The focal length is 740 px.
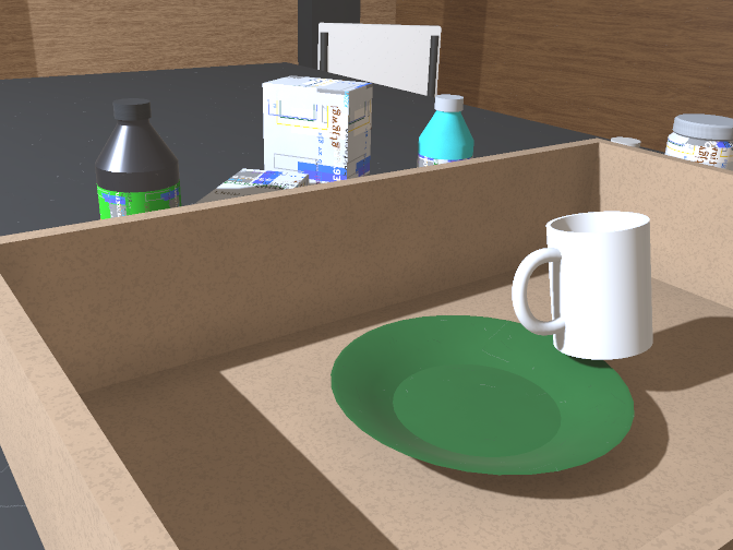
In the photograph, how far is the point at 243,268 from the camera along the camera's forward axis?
555 millimetres

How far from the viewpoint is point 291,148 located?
2.557 feet

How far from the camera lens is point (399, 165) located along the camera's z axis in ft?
3.666

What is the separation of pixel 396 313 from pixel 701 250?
29.1cm

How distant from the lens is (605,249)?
0.490 meters

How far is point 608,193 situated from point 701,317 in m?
0.164

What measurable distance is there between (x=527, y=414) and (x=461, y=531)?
0.403ft

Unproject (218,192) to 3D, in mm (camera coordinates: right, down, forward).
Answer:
(-139, -78, 700)

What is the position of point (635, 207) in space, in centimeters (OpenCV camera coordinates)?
(26.4, -6.6, 73.7)

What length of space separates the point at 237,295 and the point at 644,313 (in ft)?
0.953

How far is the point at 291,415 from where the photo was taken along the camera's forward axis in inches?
19.53

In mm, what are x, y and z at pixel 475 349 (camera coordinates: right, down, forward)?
(83, 57, 569)

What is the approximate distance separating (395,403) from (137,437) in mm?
169

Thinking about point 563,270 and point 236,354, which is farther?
point 236,354

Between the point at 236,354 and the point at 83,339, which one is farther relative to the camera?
the point at 236,354

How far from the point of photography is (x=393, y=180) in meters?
0.612

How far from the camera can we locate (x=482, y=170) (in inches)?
26.38

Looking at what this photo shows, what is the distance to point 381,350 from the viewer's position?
21.60 inches

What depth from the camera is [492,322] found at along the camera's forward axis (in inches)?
22.97

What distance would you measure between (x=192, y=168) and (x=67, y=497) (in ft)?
2.701
